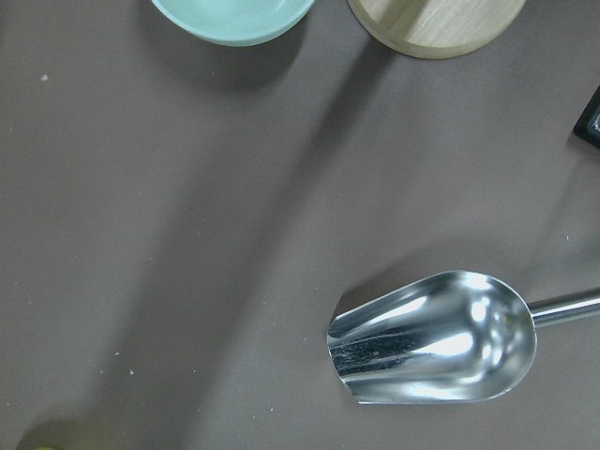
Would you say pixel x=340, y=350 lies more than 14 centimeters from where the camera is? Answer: Yes
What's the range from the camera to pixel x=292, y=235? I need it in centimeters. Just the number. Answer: 34.9
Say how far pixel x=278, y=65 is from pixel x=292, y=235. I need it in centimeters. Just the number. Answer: 13.6
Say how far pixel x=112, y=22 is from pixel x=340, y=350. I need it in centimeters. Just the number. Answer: 31.7
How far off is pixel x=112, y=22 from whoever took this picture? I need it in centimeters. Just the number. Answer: 34.4
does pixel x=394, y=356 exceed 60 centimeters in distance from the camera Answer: No
